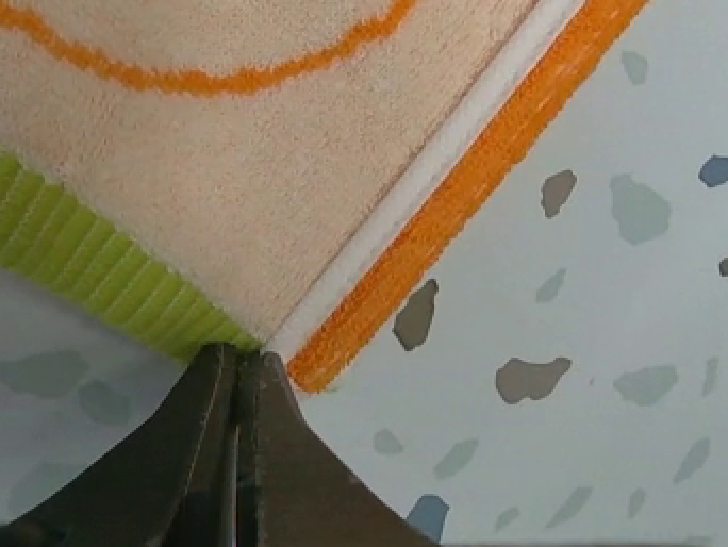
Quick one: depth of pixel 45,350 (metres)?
0.139
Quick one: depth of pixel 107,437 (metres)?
0.150
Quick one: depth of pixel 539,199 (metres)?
0.172
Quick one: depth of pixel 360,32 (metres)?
0.136
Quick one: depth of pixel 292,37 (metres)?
0.131
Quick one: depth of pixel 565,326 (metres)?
0.188
